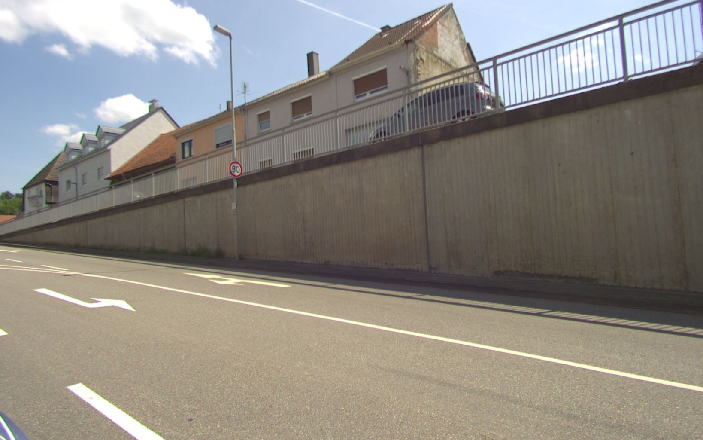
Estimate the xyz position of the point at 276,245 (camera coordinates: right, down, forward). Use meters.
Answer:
(-2.54, 0.82, 14.41)

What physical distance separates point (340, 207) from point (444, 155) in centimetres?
359

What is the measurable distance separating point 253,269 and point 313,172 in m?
3.51

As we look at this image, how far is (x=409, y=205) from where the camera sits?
11.0 meters

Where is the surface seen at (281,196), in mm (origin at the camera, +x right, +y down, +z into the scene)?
(-2344, -779, 14227)

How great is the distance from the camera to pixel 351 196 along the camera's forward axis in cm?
1228

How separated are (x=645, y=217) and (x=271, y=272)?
9282 mm

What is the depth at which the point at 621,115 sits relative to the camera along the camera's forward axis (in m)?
8.04

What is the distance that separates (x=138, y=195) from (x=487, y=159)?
1837 centimetres

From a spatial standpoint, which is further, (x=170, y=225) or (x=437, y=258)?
(x=170, y=225)

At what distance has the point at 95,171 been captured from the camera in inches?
1665

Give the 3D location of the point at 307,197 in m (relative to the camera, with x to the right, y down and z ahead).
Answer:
(-1.40, -0.68, 13.44)

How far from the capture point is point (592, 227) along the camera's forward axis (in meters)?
8.32

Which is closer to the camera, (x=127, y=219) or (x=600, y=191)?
(x=600, y=191)

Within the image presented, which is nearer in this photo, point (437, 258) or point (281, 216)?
point (437, 258)

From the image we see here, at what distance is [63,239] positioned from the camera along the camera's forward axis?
28991 millimetres

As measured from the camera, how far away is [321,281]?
10507 millimetres

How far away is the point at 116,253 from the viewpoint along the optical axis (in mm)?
21115

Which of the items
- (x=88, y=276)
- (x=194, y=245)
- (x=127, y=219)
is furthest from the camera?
(x=127, y=219)

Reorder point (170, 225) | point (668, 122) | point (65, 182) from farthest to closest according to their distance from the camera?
1. point (65, 182)
2. point (170, 225)
3. point (668, 122)

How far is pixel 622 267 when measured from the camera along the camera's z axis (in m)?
8.01

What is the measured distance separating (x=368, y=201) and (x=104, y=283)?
23.4ft

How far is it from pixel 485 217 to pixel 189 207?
43.0 feet
